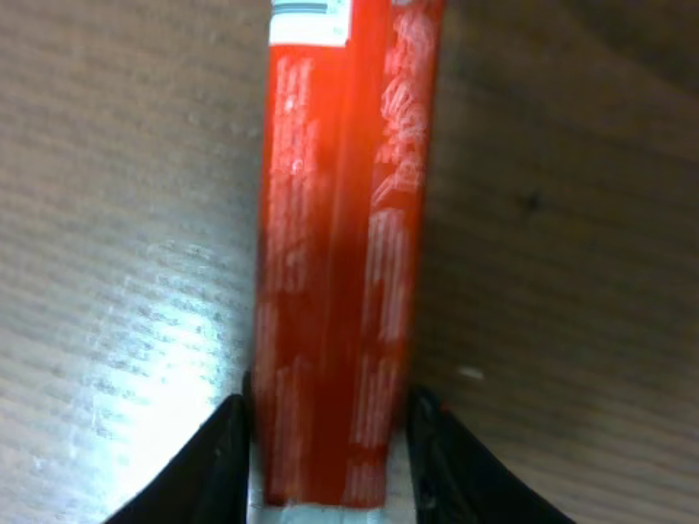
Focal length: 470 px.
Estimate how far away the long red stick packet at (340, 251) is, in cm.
8.4
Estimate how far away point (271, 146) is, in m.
0.082
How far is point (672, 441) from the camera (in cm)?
9.5
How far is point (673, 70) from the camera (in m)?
0.086
